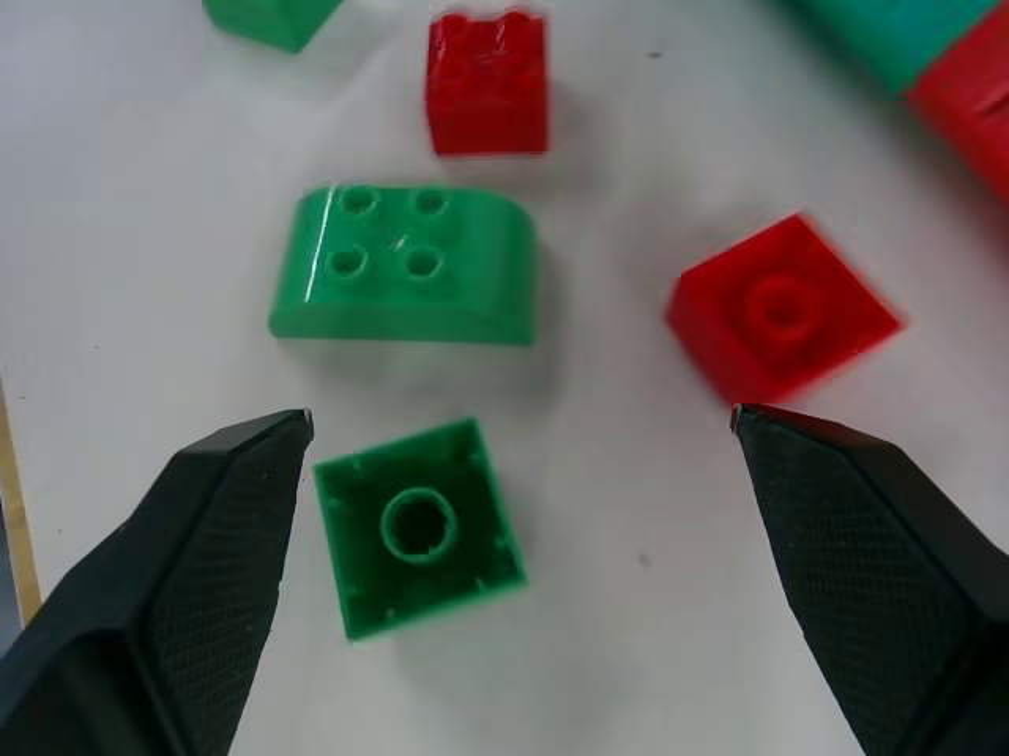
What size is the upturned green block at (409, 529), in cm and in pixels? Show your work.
Physical size ≈ 3.3 cm
Opposite edges: (331, 554), (499, 502)
Size in pixels = sqrt((499 - 331)^2 + (554 - 502)^2) = 176 px
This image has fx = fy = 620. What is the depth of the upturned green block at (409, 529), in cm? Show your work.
Distance = focal length * physical size / size in pixels = 620 * 3.3 / 176 = 11.6 cm
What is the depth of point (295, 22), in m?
0.182
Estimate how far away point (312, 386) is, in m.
0.157
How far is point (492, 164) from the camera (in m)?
0.175
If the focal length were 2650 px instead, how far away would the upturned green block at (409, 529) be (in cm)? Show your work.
Distance = focal length * physical size / size in pixels = 2650 * 3.3 / 176 = 49.7 cm
